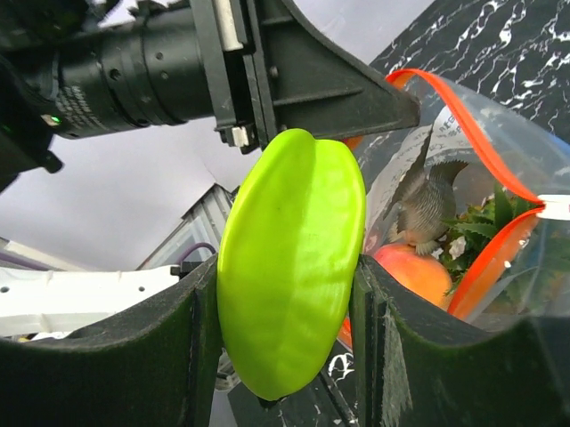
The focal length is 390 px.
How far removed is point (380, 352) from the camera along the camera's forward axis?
85 millimetres

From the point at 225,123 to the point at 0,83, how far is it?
0.12 meters

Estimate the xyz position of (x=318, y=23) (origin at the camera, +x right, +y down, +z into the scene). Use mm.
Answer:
(55, -308, 624)

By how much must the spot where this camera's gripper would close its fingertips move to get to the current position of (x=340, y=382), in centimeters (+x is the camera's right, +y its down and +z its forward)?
(6.0, 17.0, 27.3)

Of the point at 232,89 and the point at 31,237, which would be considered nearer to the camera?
the point at 232,89

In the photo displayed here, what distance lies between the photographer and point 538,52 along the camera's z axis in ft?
1.54

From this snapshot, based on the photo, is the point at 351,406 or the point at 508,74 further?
the point at 508,74

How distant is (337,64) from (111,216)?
1.981 ft

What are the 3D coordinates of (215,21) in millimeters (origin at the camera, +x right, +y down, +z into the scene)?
(-31, -86, 176)

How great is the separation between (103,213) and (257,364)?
25.06 inches

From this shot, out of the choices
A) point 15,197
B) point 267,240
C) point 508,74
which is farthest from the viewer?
point 15,197

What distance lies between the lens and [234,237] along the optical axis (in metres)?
0.12

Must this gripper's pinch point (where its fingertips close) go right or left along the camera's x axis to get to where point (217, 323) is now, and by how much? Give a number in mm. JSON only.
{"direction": "left", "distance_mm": 23}

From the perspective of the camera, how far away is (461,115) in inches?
7.00

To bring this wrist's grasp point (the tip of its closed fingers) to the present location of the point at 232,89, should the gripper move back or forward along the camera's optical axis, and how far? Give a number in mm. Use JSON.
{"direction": "forward", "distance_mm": 37}

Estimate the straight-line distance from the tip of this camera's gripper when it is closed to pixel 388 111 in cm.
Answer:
10.4

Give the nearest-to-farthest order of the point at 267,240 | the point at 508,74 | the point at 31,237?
the point at 267,240 < the point at 508,74 < the point at 31,237

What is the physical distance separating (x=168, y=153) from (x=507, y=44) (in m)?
0.54

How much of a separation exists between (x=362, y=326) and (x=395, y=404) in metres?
0.04

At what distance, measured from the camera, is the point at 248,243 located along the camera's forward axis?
122 millimetres

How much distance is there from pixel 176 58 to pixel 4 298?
0.32m

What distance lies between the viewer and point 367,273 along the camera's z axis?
4.62 inches

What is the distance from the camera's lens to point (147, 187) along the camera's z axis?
2.258 ft

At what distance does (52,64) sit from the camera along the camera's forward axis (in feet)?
0.67

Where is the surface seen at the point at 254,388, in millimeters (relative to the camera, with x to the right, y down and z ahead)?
(-10, 60, 132)

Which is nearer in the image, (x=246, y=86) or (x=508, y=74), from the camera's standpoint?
(x=246, y=86)

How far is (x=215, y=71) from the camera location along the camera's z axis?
182mm
